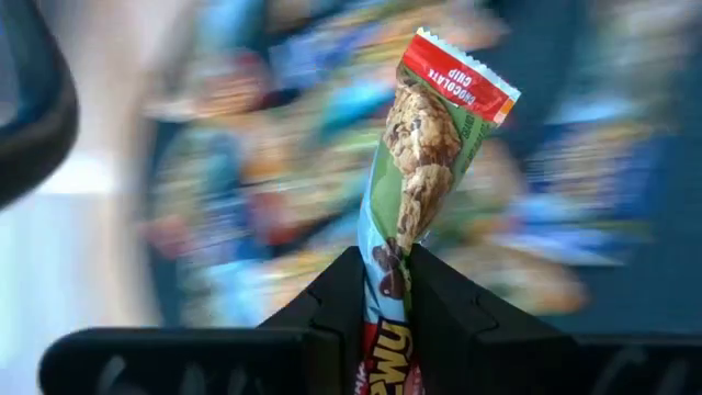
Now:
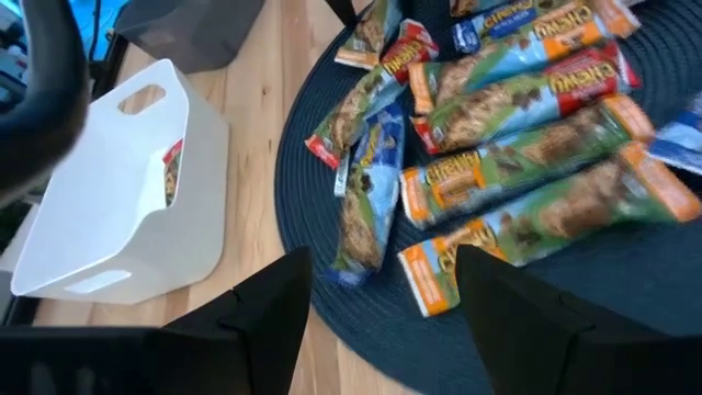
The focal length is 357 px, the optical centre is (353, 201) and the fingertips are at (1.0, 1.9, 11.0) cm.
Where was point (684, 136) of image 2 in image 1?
[543, 209]
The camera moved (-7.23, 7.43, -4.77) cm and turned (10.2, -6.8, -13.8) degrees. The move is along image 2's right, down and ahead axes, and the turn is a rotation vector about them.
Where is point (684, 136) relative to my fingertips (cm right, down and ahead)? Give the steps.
In image 1: (543, 209)
Lens distortion: small
Corrected for the turn = (543, 209) rotated by (-10.2, 6.8, 13.8) degrees = (592, 332)
Parallax in y = 332 - 136 = 196 px
Pixels from centre = 332 - 201 = 131 px
Depth = (focal length * move down - pixels from centre * move ahead) / parallax = (357 * 7.43 - 131 * (-4.77)) / 196 = (2652.51 - (-624.87)) / 196 = 3277.38 / 196 = 16.7 cm
Right of the camera ~ 15.8 cm
Down from the camera ~ -3.1 cm
From the fingertips = (right, down, depth) - fingertips = (15.8, -3.1, 16.7) - (1.0, 1.9, 11.0) = (14.8, -5.0, 5.7) cm
Is that point where the fingertips would close? no
